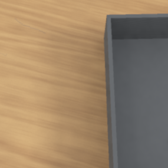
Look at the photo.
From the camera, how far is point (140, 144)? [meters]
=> 0.260
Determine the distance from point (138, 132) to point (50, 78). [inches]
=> 3.3
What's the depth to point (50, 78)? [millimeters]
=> 278
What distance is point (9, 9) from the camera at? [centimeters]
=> 29.5
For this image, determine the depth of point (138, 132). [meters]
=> 0.262
